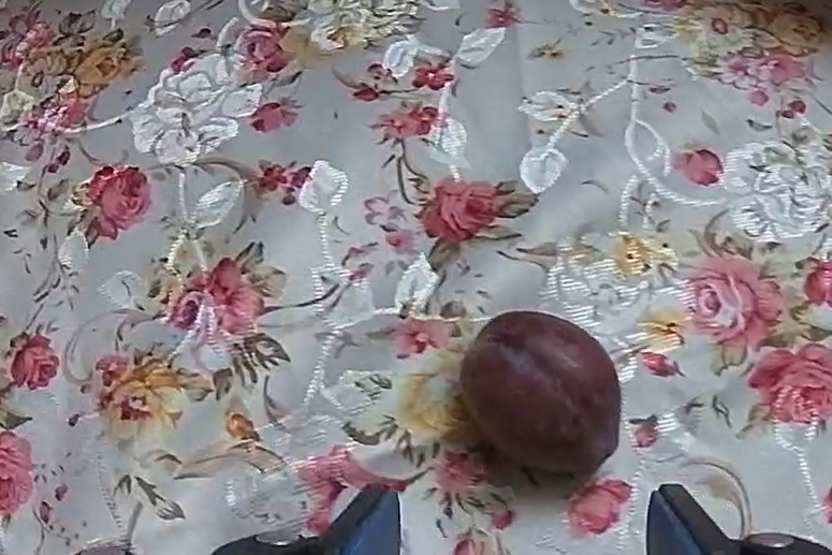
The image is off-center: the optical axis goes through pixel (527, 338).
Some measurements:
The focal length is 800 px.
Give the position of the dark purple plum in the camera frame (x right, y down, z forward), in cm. (0.3, 2.0, 17.8)
